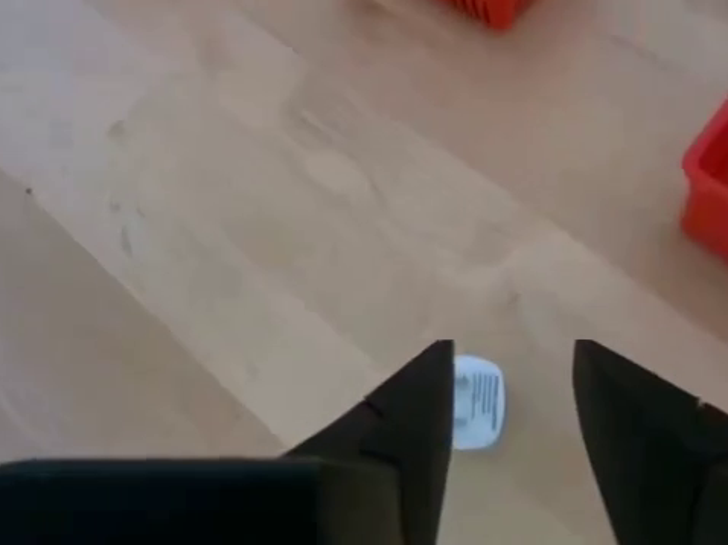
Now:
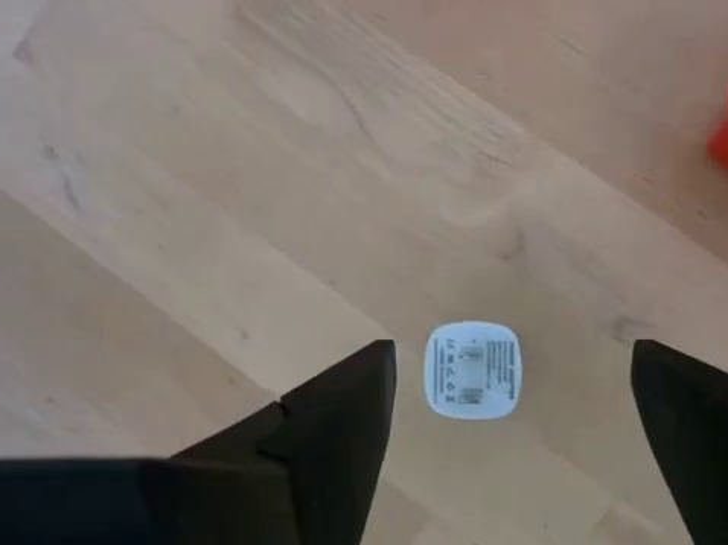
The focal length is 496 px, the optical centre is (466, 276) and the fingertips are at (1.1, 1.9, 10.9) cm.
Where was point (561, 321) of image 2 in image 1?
[547, 372]
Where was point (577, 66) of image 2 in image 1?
[567, 159]
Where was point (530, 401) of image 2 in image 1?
[511, 438]
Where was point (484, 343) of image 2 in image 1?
[471, 375]
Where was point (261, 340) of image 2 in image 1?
[267, 378]
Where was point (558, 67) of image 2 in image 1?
[551, 159]
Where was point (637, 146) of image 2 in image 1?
[619, 224]
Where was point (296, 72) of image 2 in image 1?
[331, 155]
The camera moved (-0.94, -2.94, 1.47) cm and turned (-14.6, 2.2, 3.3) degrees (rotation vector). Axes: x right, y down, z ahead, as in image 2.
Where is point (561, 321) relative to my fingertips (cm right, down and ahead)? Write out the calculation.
In image 1: (547, 372)
Lens distortion: small
With the camera's turn undone = (547, 372) rotated by (14.6, -2.2, -3.3) degrees = (528, 240)
Disparity in y = 240 − 321 = -81 px
Pixels from centre = 240 − 276 = -36 px
Depth = (focal length × move down − pixels from centre × move ahead) / disparity = (496 × (-2.94) − (-36) × 1.47) / (-81) = (-1458.24 − (-52.92)) / (-81) = -1405.32 / (-81) = 17.3 cm
Right of the camera = (x − centre x) × depth / focal length = (561 − 466) × 17.3 / 496 = 3.3 cm
Down from the camera = (y − centre y) × depth / focal length = (321 − 276) × 17.3 / 496 = 1.6 cm
From the fingertips = (right, down, depth) − fingertips = (3.3, 1.6, 17.3) − (1.1, 1.9, 10.9) = (2.2, -0.3, 6.4) cm
If I closed now, would that point be between the fingertips? no
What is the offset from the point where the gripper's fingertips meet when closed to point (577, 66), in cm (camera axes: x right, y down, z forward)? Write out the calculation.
In image 1: (567, 159)
Lens distortion: small
With the camera's turn undone = (567, 159) rotated by (14.6, -2.2, -3.3) degrees = (545, 9)
Disparity in y = 9 − 66 = -57 px
Pixels from centre = 9 − 276 = -267 px
Depth = (focal length × move down − pixels from centre × move ahead) / disparity = (496 × (-2.94) − (-267) × 1.47) / (-57) = (-1458.24 − (-392.49)) / (-57) = -1065.75 / (-57) = 18.7 cm
Right of the camera = (x − centre x) × depth / focal length = (577 − 466) × 18.7 / 496 = 4.2 cm
Down from the camera = (y − centre y) × depth / focal length = (66 − 276) × 18.7 / 496 = -7.9 cm
From the fingertips = (right, down, depth) − fingertips = (4.2, -7.9, 18.7) − (1.1, 1.9, 10.9) = (3.1, -9.8, 7.8) cm
If I closed now, would that point be between the fingertips? no
